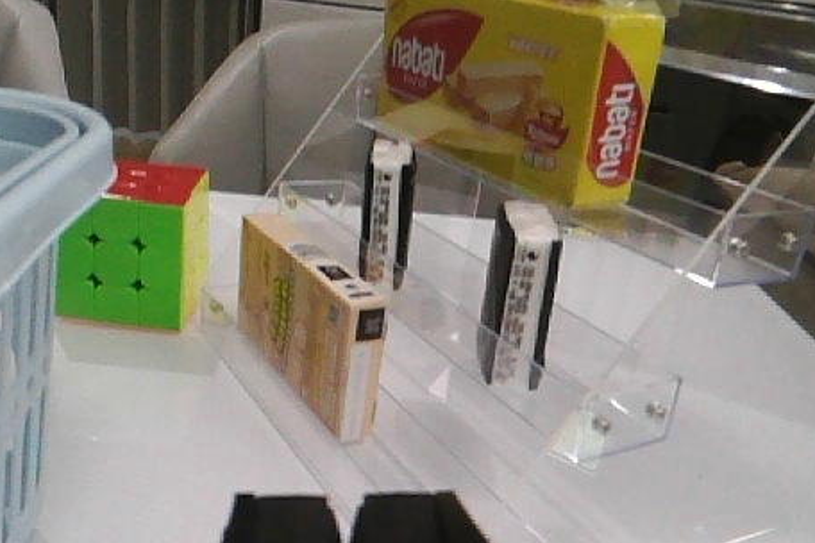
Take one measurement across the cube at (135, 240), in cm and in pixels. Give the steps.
Real size ~ 11.6 cm
Edge pixels: (126, 324), (144, 163)
Apparent size = sqrt((144 - 126)**2 + (324 - 163)**2) = 162 px
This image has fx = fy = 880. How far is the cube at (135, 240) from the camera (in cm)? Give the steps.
Distance from the camera = focal length * real size / apparent size = 880 * 11.6 / 162 = 63.0 cm
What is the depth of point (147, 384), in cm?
53.4
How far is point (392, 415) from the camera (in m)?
0.523
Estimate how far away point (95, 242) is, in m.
0.577
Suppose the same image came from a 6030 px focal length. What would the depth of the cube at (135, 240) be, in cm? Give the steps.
Distance from the camera = focal length * real size / apparent size = 6030 * 11.6 / 162 = 431.8 cm
